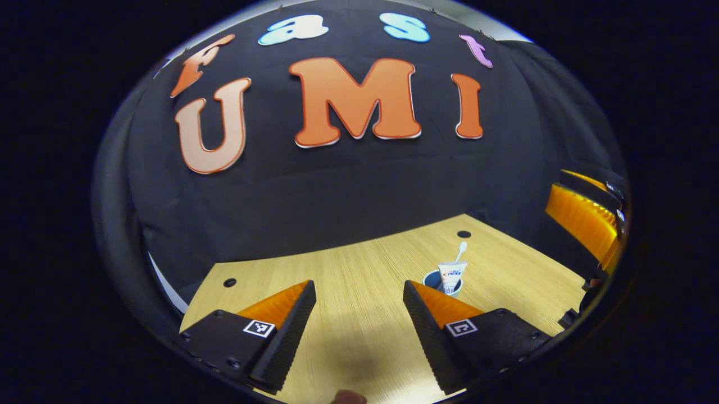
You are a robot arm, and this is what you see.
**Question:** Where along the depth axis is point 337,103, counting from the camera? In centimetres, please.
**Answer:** 27.7 cm from the camera.

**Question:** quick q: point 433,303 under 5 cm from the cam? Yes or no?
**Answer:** no

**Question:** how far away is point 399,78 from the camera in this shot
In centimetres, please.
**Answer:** Its depth is about 27.2 cm.

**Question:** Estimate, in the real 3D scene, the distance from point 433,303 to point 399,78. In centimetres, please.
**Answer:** It's about 40.9 cm.

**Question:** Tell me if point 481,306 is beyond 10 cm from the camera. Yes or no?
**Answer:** yes

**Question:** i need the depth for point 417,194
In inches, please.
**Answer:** Its depth is about 16.1 in.

